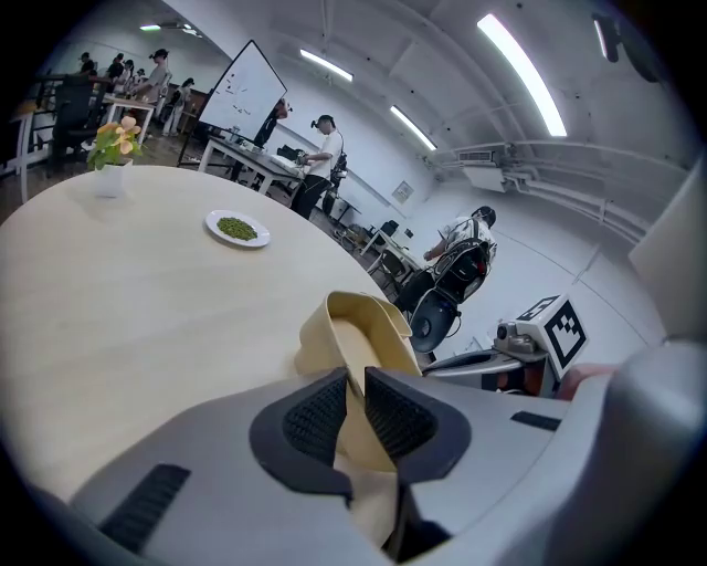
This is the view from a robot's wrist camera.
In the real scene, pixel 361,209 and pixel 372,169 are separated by 111.7 cm, point to point.
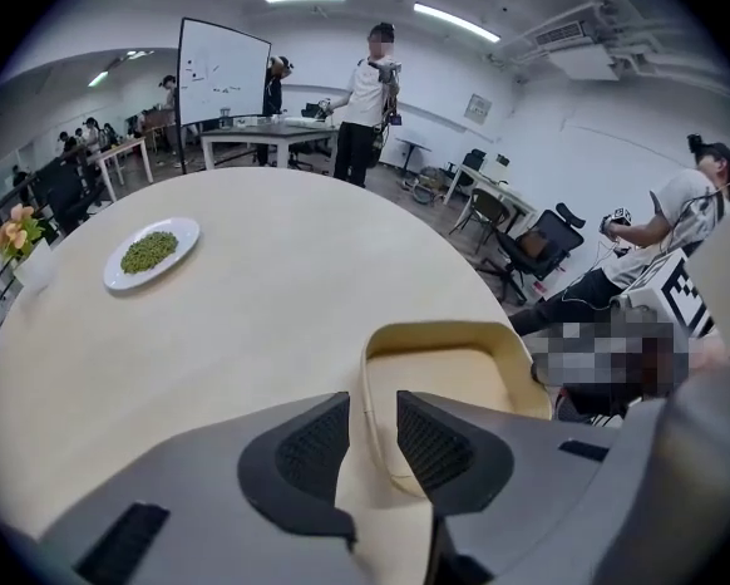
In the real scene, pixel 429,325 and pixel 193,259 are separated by 29.2 cm, point to point.
